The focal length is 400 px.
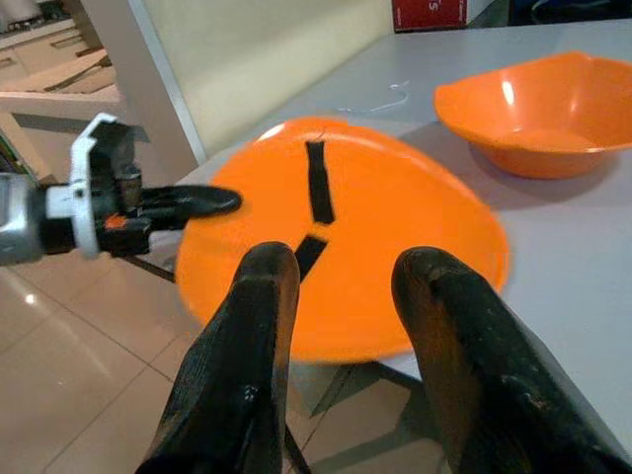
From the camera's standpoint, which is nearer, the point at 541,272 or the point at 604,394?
the point at 604,394

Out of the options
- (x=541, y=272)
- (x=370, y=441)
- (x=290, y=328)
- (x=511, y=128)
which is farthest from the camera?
(x=370, y=441)

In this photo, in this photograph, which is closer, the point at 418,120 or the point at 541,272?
the point at 541,272

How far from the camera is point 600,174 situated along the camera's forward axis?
327 millimetres

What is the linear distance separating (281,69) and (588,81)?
1.319 feet

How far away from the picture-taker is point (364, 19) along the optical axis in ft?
2.46

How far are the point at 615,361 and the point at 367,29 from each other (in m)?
0.72

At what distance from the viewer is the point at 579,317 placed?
0.760ft

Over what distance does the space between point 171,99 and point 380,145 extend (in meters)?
0.28

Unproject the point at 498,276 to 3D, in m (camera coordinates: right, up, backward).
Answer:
(0.118, -0.028, -0.259)

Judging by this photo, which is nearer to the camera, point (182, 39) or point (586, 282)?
point (586, 282)

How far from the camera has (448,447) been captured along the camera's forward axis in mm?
74

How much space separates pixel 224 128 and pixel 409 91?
0.860 ft

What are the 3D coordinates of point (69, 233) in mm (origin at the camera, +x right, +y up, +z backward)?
(-164, -1, -264)

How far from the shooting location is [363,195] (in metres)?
0.33

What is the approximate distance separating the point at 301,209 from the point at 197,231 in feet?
0.27

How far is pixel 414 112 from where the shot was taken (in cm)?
49.8

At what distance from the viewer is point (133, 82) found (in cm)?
49.9

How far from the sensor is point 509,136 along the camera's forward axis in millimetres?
394

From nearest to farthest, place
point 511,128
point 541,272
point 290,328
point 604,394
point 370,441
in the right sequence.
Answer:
point 290,328
point 604,394
point 541,272
point 511,128
point 370,441

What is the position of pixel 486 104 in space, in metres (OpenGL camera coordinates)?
(0.169, 0.128, -0.397)

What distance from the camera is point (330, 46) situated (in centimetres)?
69.2

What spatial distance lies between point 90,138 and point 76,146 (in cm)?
1.1
